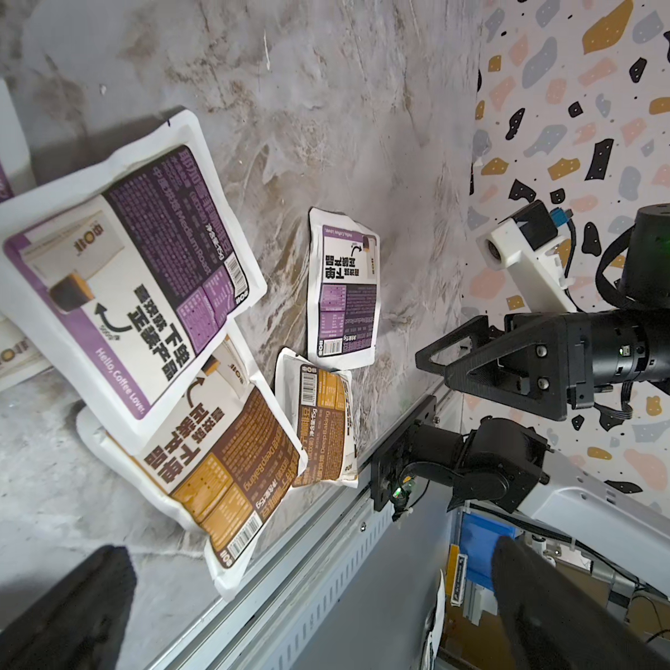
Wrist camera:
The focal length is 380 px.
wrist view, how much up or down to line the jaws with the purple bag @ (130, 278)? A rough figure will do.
4 centimetres up
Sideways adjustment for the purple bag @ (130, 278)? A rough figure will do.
8 centimetres left
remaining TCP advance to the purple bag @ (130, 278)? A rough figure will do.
9 centimetres
